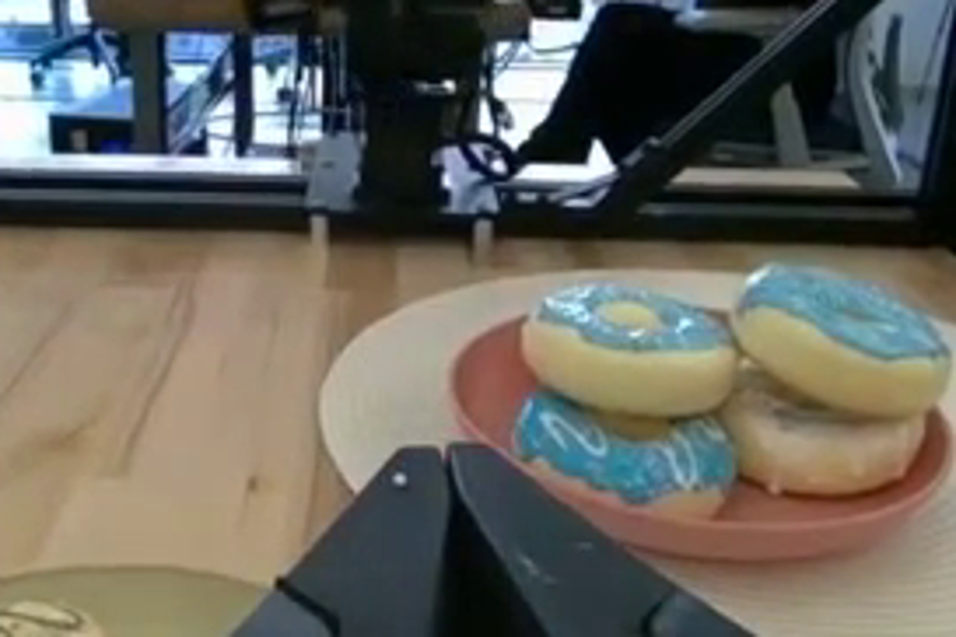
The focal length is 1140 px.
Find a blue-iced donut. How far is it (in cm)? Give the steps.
Location: (632, 351)
Edge pixels: (522, 335), (737, 366)
Span in pixels = sqrt((737 - 522)**2 + (366 - 335)**2) = 217 px
True span ~ 8.1 cm
Distance from the camera = focal length * true span / span in pixels = 1140 * 8.1 / 217 = 42.6 cm
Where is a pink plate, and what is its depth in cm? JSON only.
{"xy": [772, 526], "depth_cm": 38.5}
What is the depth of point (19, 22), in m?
4.345
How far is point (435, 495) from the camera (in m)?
0.092
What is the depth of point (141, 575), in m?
0.365
